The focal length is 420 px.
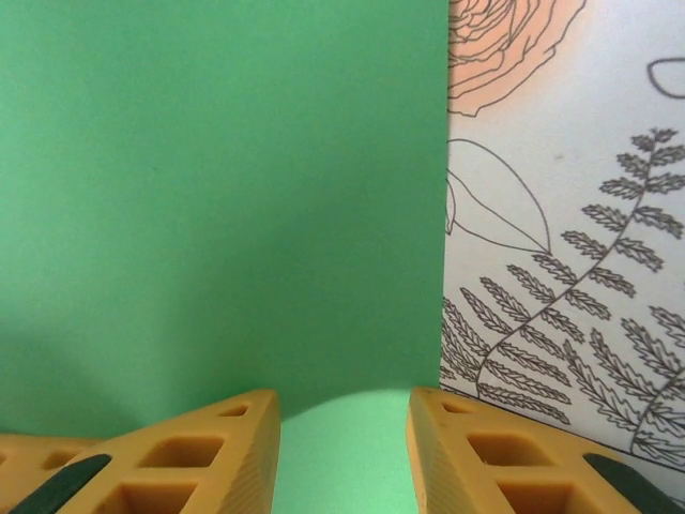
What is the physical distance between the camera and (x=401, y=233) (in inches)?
3.18

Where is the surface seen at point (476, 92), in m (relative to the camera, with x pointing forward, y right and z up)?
(0.069, 0.022, 0.027)

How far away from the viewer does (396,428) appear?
0.10m

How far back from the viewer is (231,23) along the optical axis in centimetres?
7.5

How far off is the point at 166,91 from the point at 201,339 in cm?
5.1

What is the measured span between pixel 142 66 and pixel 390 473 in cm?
10.2

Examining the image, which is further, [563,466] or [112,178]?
[112,178]

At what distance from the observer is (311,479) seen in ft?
0.35

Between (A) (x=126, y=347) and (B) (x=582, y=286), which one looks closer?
(B) (x=582, y=286)

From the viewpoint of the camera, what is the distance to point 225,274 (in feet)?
0.29

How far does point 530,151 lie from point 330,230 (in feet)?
0.13

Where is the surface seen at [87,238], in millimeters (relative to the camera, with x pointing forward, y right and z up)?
(89, -54, 4)

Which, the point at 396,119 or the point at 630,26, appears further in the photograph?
the point at 396,119

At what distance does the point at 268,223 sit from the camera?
0.09 metres

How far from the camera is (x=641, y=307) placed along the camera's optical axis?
60 mm

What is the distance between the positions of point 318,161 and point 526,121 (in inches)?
1.43

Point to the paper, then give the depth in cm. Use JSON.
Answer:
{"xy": [214, 193], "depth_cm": 8.4}

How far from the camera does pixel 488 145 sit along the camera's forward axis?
0.07 metres
